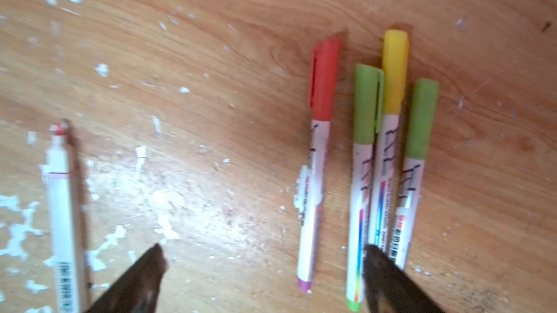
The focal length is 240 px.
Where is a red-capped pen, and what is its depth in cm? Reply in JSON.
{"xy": [315, 174], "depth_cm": 13.6}
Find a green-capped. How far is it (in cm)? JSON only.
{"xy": [363, 174], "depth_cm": 13.4}
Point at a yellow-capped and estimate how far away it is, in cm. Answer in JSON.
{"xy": [388, 156], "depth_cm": 13.3}
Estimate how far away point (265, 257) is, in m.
0.156
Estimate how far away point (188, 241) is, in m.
0.156
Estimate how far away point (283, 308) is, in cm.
16.0
